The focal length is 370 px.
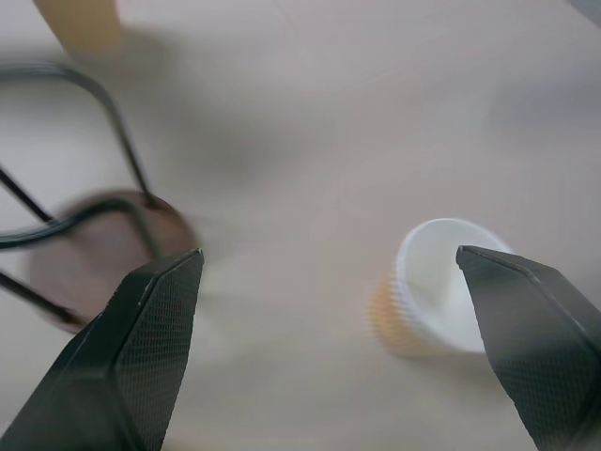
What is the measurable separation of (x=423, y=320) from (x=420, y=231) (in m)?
0.048

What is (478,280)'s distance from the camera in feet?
0.304

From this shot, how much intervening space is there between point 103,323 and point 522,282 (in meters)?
0.080

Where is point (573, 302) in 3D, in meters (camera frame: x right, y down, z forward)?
(0.050, 0.014, 0.066)

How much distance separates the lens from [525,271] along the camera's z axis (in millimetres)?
75

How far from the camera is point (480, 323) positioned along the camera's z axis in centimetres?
9.0

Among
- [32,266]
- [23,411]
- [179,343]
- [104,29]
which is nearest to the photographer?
[23,411]

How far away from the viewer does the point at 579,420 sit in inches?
2.43

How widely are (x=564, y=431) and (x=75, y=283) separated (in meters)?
0.245

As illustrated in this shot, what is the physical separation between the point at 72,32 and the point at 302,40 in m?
0.207

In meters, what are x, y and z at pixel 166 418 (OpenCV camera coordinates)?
(-0.026, 0.038, 0.073)

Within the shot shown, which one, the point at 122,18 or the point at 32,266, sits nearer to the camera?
the point at 32,266

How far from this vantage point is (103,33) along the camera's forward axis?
0.319 meters

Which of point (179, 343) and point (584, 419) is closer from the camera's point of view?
point (584, 419)

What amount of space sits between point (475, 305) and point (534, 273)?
0.022 metres

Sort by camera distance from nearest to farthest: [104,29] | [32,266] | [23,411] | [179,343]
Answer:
1. [23,411]
2. [179,343]
3. [32,266]
4. [104,29]

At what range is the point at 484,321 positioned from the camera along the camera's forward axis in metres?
0.089

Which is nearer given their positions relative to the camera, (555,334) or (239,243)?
(555,334)

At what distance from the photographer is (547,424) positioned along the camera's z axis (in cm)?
6.7

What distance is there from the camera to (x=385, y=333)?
0.239 m

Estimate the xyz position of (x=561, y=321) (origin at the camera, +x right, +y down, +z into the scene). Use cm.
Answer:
(4.7, 1.7, 6.4)

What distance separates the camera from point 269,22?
378 mm
